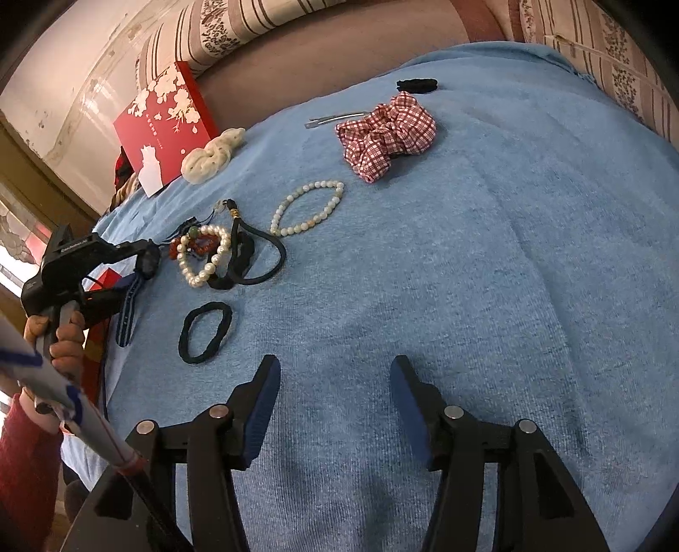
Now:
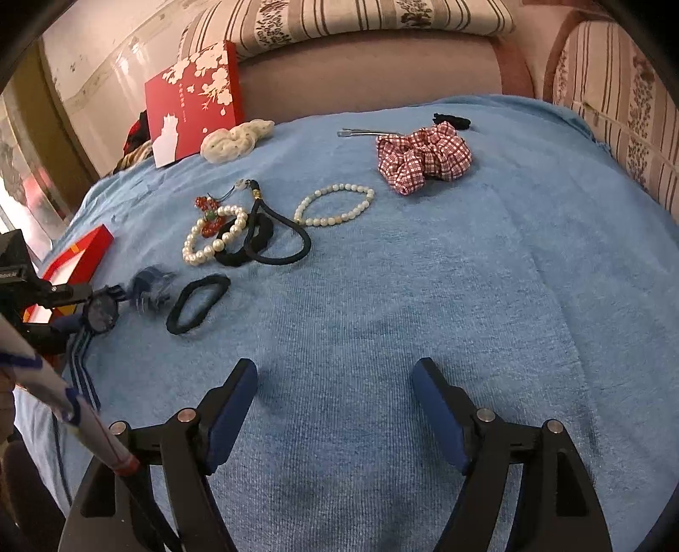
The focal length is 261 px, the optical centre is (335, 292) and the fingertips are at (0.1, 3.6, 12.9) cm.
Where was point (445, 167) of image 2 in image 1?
[408, 143]
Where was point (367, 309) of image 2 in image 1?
[342, 313]
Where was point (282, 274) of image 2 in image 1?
[265, 290]
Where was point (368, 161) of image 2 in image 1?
[335, 151]
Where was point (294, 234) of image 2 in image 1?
[272, 247]
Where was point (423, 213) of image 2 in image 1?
[393, 198]
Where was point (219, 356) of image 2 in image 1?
[225, 376]
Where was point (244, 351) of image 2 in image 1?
[241, 370]
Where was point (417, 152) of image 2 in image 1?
[374, 135]
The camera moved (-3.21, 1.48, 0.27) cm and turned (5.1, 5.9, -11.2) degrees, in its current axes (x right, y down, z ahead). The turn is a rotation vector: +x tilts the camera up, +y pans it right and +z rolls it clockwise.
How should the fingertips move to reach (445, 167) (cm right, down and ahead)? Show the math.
In image 1: (408, 143)
Lens distortion: too large to triangulate
Estimated depth ≈ 17.8 cm
Right of the camera ≈ 8.8 cm
Down from the camera ≈ -10.0 cm
Offset = (right, down, depth) − fingertips = (8.8, -10.0, 17.8) − (0.1, 3.6, 12.9) = (8.7, -13.6, 4.9) cm
Is that point where the fingertips would close? no
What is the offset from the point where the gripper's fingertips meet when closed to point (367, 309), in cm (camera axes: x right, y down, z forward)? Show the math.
In image 1: (342, 313)
Lens distortion: small
Corrected for the turn = (342, 313) rotated by (-5.1, -5.9, 11.2) degrees = (309, 335)
Shift in x = 309 − 367 = -58 px
Pixels from centre = 309 − 335 = -26 px
Depth = (focal length × move right − pixels from centre × move ahead) / shift = (261 × (-3.21) − (-26) × 0.27) / (-58) = (-837.81 − (-7.02)) / (-58) = -830.79 / (-58) = 14.3 cm
Right of the camera = (x − centre x) × depth / focal length = (367 − 335) × 14.3 / 261 = 1.8 cm
Down from the camera = (y − centre y) × depth / focal length = (309 − 292) × 14.3 / 261 = 0.9 cm
Offset = (right, down, depth) − fingertips = (1.8, 0.9, 14.3) − (0.1, 3.6, 12.9) = (1.7, -2.7, 1.4) cm
Is that point where the fingertips would close? no
